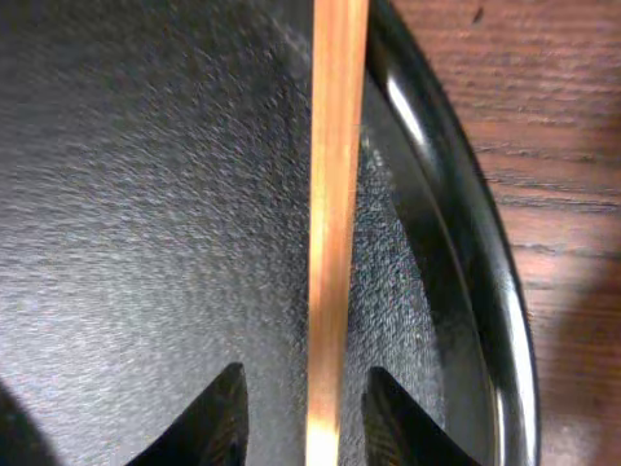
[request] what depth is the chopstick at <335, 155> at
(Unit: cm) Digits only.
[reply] 7.4
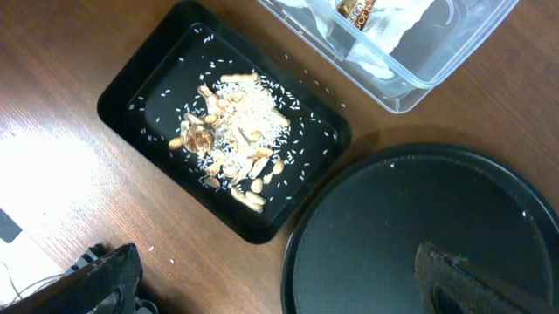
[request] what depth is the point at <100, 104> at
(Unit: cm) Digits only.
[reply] 34.7
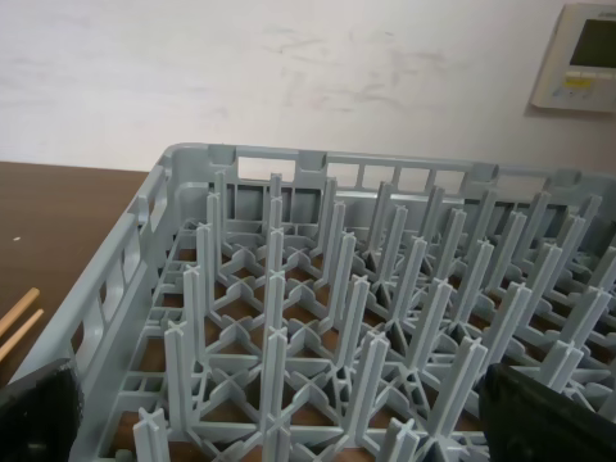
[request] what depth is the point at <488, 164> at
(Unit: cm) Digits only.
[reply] 45.5
